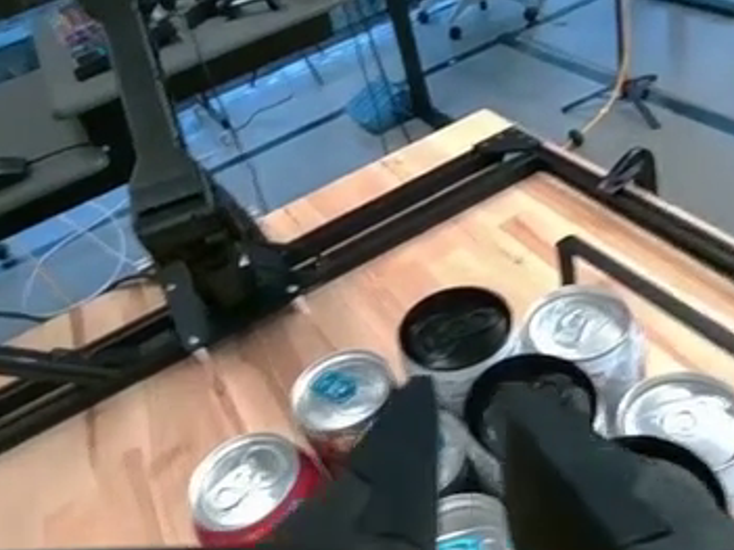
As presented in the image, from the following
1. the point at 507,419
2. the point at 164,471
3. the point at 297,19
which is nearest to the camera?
the point at 507,419

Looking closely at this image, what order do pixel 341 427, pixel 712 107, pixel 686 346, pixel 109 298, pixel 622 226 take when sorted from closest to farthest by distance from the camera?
pixel 341 427 → pixel 686 346 → pixel 622 226 → pixel 109 298 → pixel 712 107

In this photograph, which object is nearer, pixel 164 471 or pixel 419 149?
pixel 164 471

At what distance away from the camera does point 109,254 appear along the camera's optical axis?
2657 mm

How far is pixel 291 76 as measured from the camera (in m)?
3.517

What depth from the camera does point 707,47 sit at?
2785mm

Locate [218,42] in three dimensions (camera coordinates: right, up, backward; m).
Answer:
(-0.214, 0.338, -1.009)

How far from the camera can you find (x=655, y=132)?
2392 millimetres

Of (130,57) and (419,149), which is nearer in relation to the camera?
(130,57)

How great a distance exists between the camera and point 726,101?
7.977ft

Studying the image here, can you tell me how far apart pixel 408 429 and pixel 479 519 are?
189 millimetres

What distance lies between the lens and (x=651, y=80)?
2648 mm

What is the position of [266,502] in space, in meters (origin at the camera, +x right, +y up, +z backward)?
(-0.045, -0.103, -0.308)

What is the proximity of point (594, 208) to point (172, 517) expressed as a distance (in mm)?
486

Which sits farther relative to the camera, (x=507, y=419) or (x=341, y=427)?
(x=341, y=427)

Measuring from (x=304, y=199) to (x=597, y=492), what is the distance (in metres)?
0.806

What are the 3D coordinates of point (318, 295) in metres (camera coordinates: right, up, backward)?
(-0.047, -0.022, -0.699)

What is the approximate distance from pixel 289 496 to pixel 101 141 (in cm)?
82.9

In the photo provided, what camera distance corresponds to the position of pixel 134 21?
0.581 metres

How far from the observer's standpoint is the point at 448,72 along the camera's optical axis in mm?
3294

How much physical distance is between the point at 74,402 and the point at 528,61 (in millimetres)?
2920

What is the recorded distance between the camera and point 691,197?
2.056 metres

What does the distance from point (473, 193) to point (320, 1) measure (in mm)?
461
